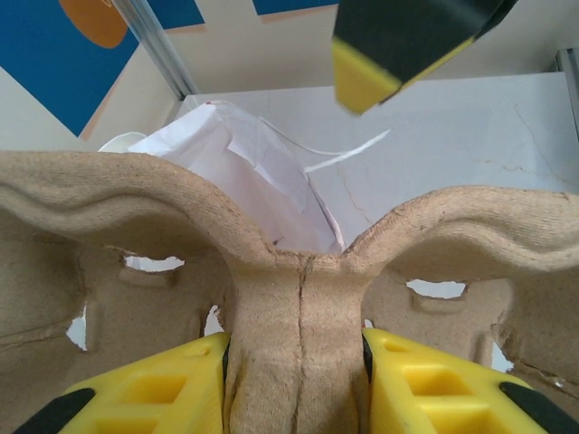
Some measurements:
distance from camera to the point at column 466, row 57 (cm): 62
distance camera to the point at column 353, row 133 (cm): 60
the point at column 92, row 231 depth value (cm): 8
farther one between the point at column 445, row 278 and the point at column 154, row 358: point at column 445, row 278
